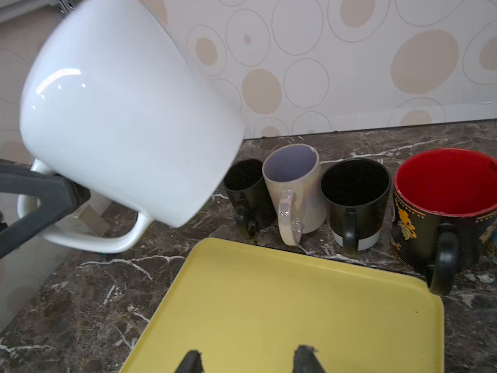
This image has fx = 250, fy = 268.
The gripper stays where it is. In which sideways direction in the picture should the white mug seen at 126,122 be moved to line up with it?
right
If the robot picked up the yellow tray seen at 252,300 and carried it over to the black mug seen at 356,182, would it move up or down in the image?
up
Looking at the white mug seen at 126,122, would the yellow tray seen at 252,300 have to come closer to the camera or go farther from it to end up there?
closer
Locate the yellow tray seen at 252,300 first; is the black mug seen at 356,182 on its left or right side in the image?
right
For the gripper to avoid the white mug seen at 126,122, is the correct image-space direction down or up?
down
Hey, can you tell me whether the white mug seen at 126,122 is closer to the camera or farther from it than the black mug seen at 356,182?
closer
